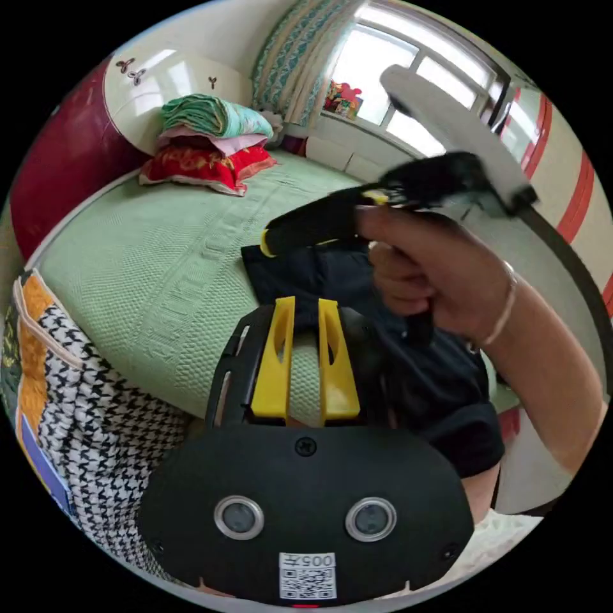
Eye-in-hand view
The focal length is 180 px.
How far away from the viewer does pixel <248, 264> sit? 28.8 cm
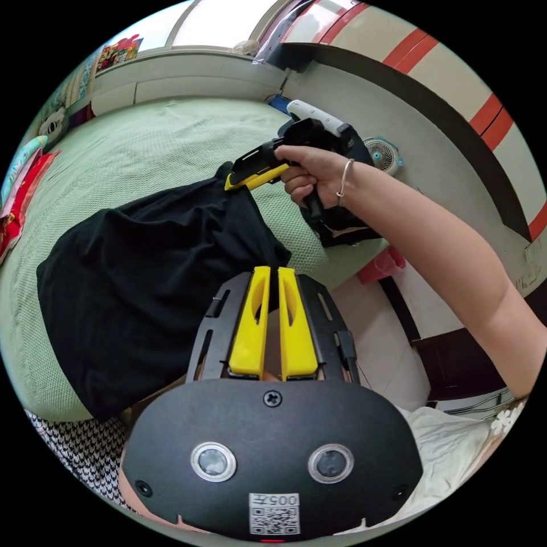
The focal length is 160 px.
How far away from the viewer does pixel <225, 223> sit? 25.3 cm
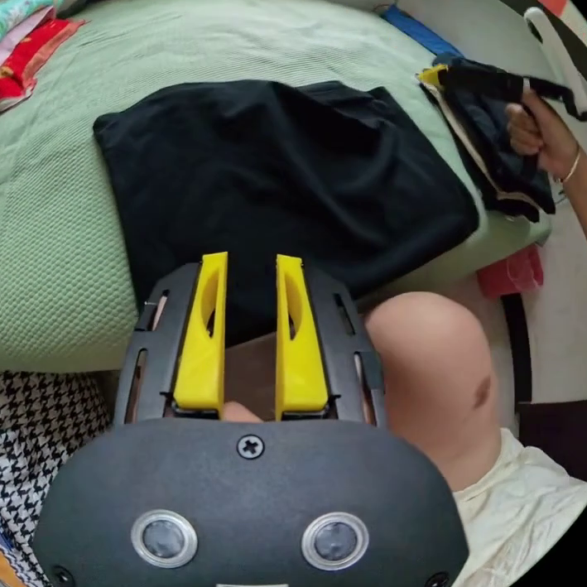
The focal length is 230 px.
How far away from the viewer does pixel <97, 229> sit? 17.2 cm
